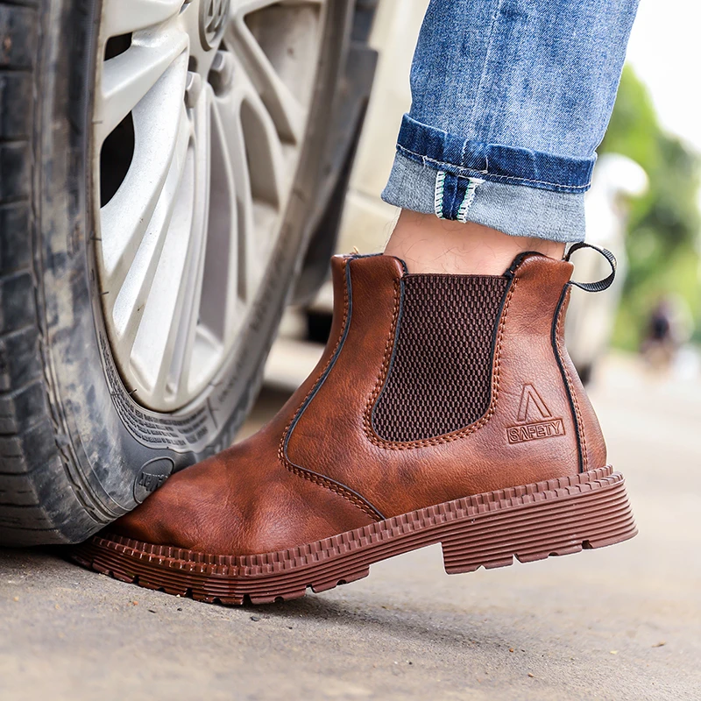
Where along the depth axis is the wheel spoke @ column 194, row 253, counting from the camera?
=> 80.3 cm
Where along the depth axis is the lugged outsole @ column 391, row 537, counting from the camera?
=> 69.7 cm
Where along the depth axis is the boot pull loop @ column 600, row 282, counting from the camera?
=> 74.5 cm
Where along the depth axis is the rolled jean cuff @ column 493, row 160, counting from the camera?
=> 69.3 cm
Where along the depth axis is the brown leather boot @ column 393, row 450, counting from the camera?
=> 70.6 cm
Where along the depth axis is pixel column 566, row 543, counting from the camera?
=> 68.5 cm
